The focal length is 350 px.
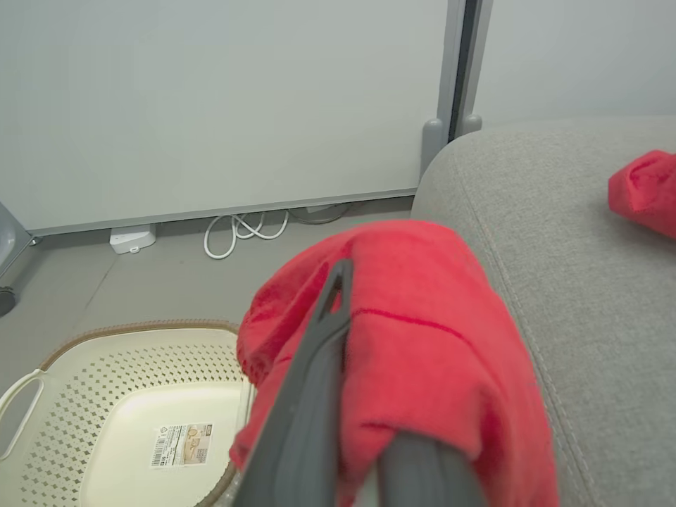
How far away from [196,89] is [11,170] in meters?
0.432

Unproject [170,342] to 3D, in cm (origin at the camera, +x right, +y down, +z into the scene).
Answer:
(-23.7, 12.6, 50.0)

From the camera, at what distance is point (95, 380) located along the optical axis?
20.35 inches

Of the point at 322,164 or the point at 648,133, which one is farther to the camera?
the point at 322,164

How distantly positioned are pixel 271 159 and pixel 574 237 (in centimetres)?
58.3

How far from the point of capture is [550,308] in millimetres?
219

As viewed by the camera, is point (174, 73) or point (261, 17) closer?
point (261, 17)

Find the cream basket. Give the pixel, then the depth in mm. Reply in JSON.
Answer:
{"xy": [125, 415], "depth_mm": 544}

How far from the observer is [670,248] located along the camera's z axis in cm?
21.7

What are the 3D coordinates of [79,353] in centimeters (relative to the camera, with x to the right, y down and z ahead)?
(-35.5, 13.7, 48.6)

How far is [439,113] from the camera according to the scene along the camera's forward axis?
25.52 inches

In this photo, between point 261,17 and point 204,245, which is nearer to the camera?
point 261,17

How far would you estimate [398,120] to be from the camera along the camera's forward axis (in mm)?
655

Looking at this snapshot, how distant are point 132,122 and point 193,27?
213 mm

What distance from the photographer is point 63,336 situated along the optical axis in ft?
2.227

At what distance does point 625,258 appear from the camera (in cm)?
22.1

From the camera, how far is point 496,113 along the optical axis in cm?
65.1

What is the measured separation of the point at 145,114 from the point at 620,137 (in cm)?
71.9
